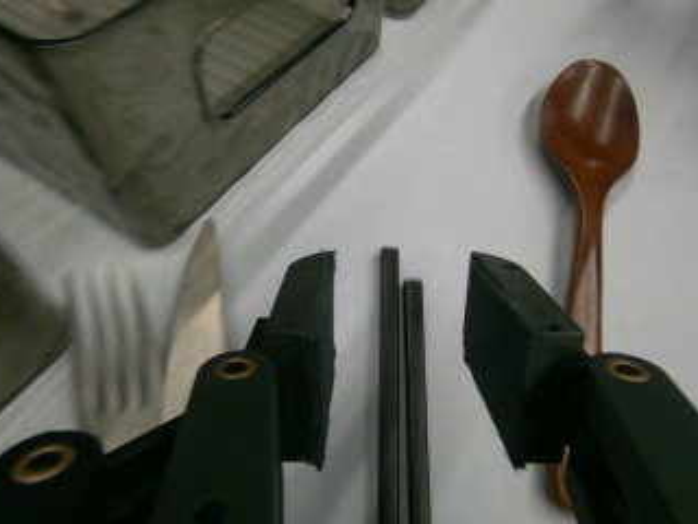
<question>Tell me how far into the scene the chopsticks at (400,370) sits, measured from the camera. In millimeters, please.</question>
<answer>About 146 mm.</answer>
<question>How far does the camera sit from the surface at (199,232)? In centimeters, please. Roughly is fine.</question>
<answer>Approximately 17 cm.</answer>
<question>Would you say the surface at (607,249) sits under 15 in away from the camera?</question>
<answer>yep</answer>
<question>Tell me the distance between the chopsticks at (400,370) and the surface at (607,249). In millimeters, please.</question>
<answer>Roughly 95 mm in a straight line.</answer>
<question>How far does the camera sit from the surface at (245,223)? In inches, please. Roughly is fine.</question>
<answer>It's about 7 in away.</answer>
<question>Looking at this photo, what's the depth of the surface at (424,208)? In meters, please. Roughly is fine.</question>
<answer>About 0.18 m.</answer>
